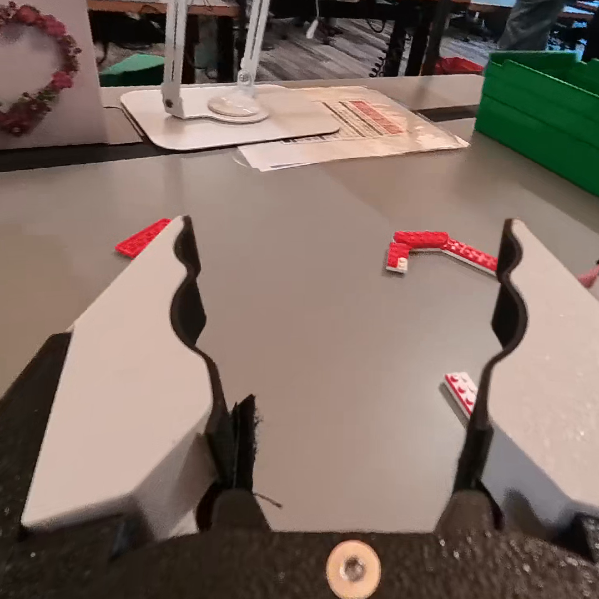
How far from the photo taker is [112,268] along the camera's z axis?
0.320m

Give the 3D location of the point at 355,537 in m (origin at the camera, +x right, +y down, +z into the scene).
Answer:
(0.007, 0.028, 0.055)

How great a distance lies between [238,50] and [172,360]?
1832mm

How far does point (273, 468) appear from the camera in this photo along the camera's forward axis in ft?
0.743

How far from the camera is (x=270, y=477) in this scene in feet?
0.735

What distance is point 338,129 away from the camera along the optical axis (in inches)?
21.02

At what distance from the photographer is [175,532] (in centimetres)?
7.6

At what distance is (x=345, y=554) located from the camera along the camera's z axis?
5.4cm

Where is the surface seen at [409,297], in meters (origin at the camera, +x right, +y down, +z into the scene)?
(0.083, -0.003, 0.325)

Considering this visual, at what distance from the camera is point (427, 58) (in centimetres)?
77.4

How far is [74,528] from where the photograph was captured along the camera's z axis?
64 millimetres

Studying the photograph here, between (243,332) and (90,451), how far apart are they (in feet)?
0.707

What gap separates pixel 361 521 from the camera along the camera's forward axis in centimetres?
21.1

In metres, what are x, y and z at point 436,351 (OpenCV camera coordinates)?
(0.092, 0.033, 0.289)
